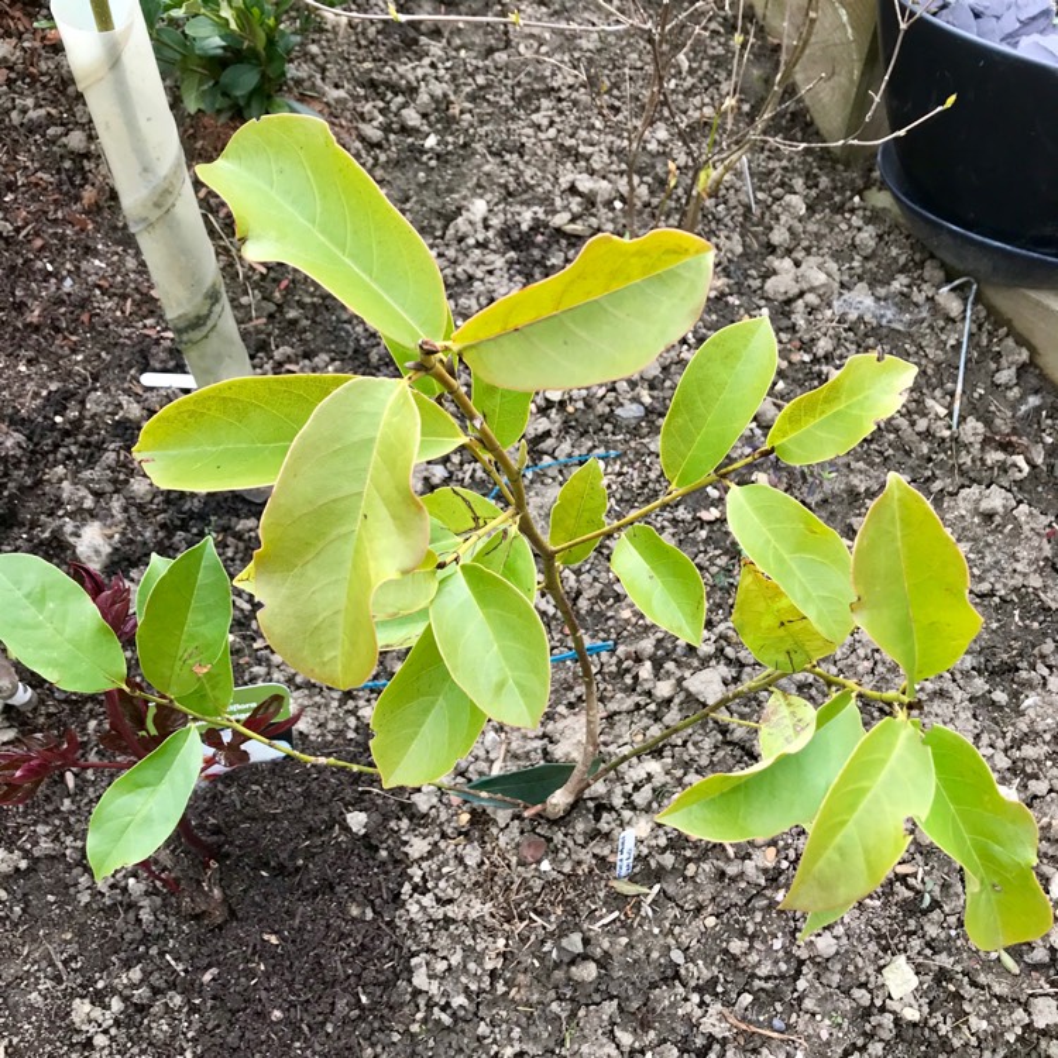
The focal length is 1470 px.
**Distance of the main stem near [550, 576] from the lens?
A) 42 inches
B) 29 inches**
B) 29 inches

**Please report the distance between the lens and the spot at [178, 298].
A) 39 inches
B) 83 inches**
A) 39 inches

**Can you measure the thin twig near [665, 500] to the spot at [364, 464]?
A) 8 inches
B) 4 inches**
A) 8 inches

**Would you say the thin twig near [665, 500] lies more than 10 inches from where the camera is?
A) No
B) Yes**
B) Yes

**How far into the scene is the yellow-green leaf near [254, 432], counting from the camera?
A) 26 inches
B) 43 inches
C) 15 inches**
A) 26 inches

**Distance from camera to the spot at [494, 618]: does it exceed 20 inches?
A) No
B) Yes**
B) Yes

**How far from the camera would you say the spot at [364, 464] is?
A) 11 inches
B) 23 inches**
B) 23 inches

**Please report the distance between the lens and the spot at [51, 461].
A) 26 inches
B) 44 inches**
B) 44 inches

